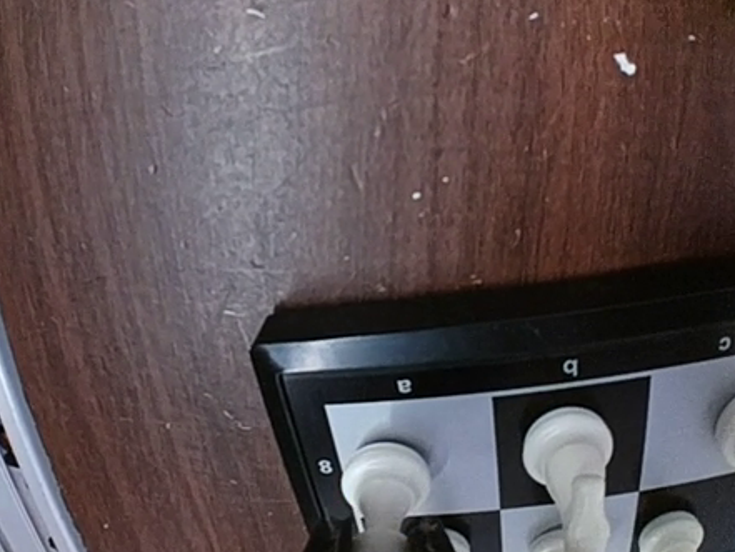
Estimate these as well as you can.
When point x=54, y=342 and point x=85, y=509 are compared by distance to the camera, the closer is point x=54, y=342.
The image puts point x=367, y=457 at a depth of 11 cm.
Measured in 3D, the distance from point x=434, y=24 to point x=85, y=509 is 18 cm.
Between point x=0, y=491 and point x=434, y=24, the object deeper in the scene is point x=0, y=491.
